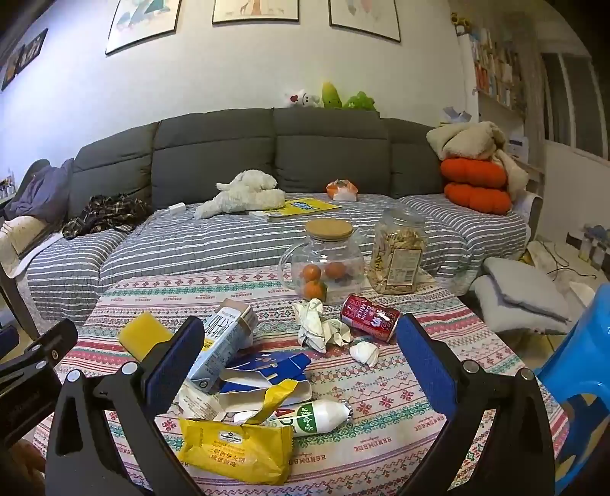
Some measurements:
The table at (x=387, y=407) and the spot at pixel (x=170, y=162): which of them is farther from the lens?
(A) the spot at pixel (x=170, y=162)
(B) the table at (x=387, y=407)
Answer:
(A) the spot at pixel (x=170, y=162)
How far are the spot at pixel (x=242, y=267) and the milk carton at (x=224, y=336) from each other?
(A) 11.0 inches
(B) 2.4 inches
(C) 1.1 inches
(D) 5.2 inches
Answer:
(A) 11.0 inches
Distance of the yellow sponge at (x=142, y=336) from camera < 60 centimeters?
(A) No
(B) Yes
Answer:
(B) Yes
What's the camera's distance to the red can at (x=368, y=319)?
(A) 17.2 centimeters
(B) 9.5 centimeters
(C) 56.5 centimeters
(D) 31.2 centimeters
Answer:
(D) 31.2 centimeters
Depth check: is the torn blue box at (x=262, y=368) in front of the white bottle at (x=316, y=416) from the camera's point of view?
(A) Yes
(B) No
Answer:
(B) No
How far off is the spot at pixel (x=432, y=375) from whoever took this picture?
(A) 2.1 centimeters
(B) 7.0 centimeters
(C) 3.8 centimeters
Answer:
(B) 7.0 centimeters
